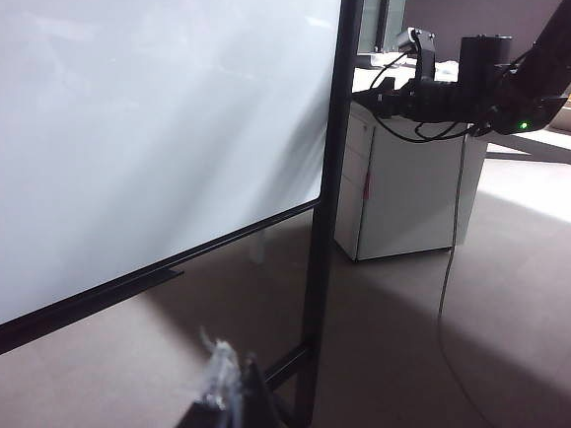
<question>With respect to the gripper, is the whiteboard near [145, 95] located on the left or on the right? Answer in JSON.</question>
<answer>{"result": "left"}</answer>
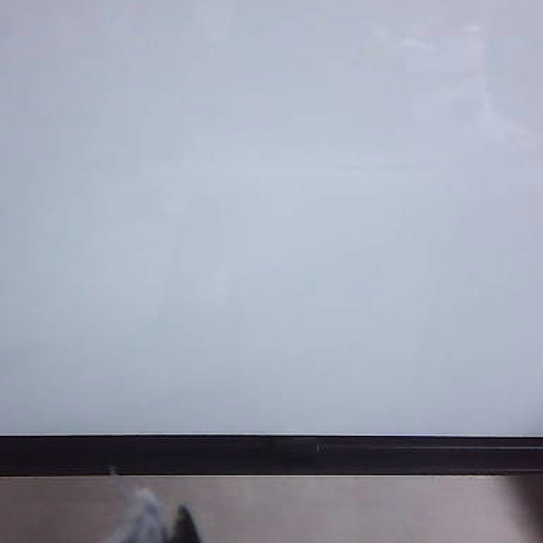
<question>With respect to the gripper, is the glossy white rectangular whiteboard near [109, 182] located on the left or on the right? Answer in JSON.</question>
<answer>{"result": "left"}</answer>
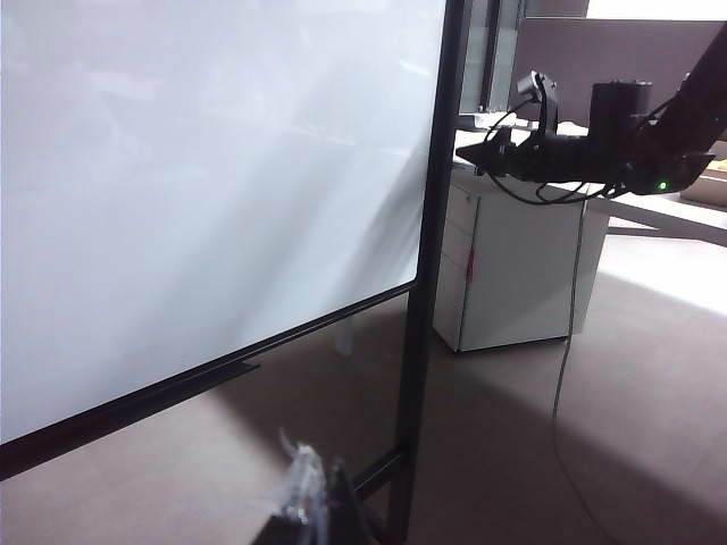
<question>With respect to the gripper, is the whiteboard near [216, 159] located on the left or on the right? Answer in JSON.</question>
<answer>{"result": "left"}</answer>
